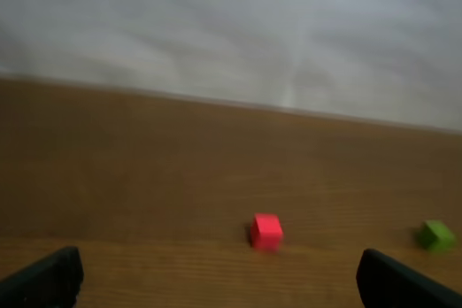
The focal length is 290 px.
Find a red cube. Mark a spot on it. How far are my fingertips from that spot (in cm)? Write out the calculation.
Where the fingertips would meet: pixel (216, 266), depth ≈ 9.6 cm
Red cube: pixel (266, 227), depth ≈ 31.0 cm
Ahead = object depth − fingertip depth = 31.0 − 9.6 = 21.4 cm
Right of the fingertips ≈ 5.5 cm
Down from the fingertips ≈ 3.7 cm
Straight-line distance = √(ahead² + right² + down²) = √(21.4² + 5.5² + 3.7²) = 22.4 cm
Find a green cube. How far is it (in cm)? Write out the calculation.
Position in the image: (435, 235)
Edges: (424, 248), (446, 226)
Size in pixels = √((446 − 424)² + (248 − 226)²) = 31 px
Actual size ≈ 4.0 cm
Depth = focal length × actual size ÷ size in pixels = 290 × 4.0 ÷ 31 = 37.4 cm
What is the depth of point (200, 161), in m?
0.436
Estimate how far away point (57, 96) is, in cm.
53.0
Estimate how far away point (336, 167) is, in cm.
49.1
